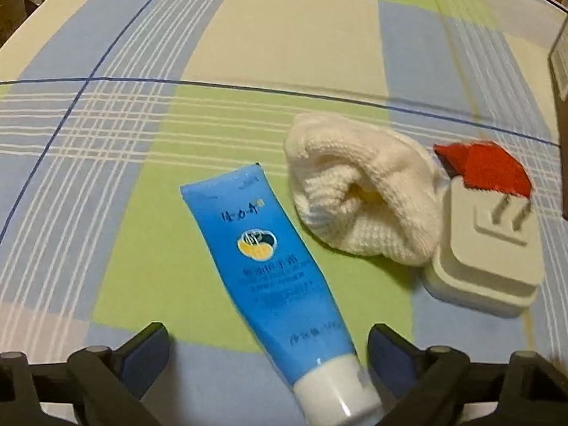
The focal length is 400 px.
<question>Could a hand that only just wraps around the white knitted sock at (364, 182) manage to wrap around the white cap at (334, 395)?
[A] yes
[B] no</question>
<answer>[A] yes</answer>
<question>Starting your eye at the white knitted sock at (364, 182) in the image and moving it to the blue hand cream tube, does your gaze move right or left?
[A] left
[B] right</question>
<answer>[A] left</answer>
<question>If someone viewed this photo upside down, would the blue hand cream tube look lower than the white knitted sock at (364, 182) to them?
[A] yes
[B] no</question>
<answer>[B] no</answer>
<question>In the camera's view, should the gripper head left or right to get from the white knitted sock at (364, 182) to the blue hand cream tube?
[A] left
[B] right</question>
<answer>[A] left</answer>
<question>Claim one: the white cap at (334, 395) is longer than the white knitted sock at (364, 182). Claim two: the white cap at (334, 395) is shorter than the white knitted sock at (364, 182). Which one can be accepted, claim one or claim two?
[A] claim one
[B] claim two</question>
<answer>[B] claim two</answer>
